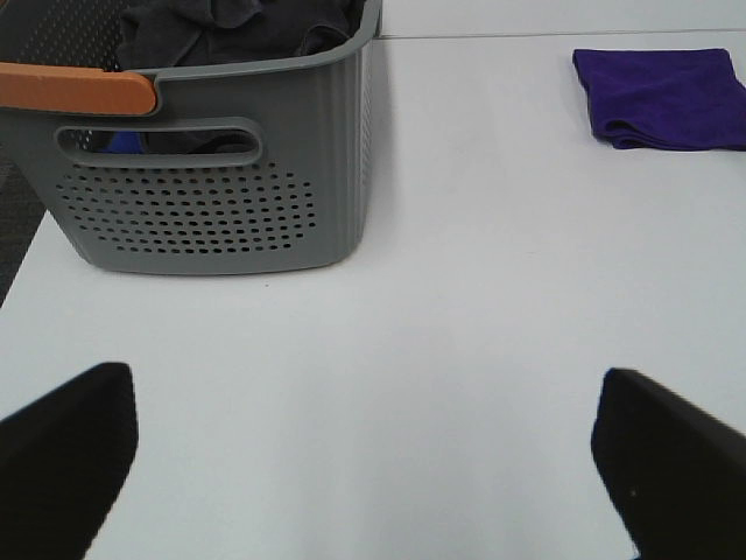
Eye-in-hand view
end effector tip to the orange handle distance:
27.0 cm
